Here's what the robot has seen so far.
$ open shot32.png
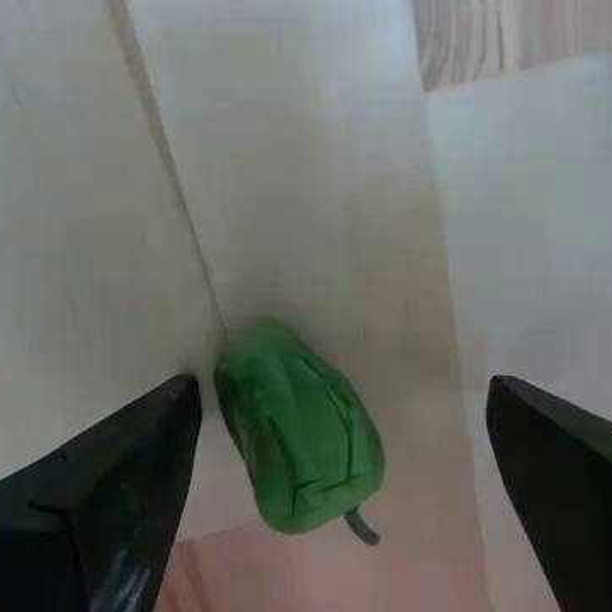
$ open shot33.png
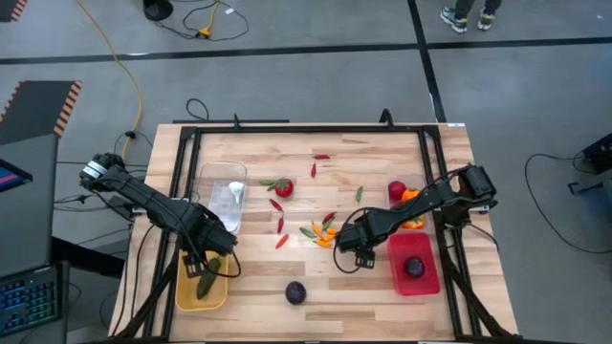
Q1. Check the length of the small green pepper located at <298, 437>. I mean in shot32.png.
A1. Approx. 3.9 centimeters.

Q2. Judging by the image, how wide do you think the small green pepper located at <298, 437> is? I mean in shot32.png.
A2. Approx. 2.4 centimeters.

